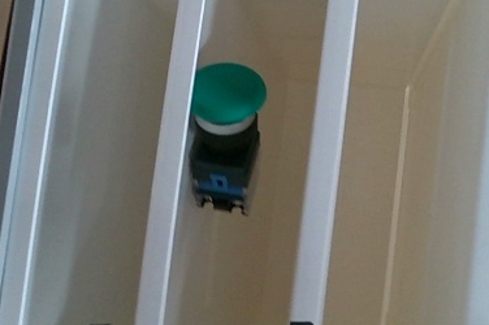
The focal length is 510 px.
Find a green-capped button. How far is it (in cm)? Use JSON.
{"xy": [228, 92], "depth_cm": 23.0}
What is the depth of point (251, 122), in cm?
23.8
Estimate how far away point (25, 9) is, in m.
0.23
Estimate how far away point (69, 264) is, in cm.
27.1
